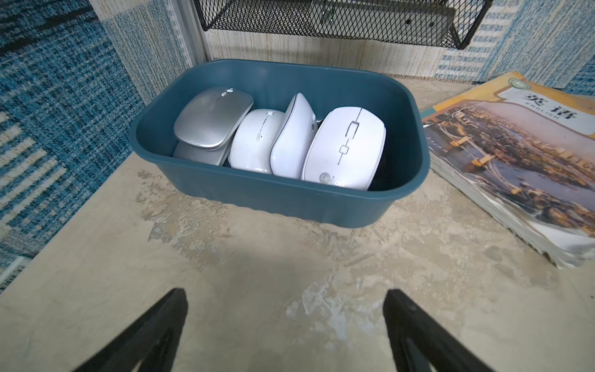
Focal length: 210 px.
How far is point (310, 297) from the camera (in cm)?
15.4
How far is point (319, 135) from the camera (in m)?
0.18
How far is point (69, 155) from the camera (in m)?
0.24
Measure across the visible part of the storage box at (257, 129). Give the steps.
Actual size ≈ 23.8 cm
Opposite edges: (145, 107), (428, 163)
Size in pixels = √((428 - 145)² + (163 - 107)²) = 288 px
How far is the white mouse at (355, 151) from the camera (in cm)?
17.3
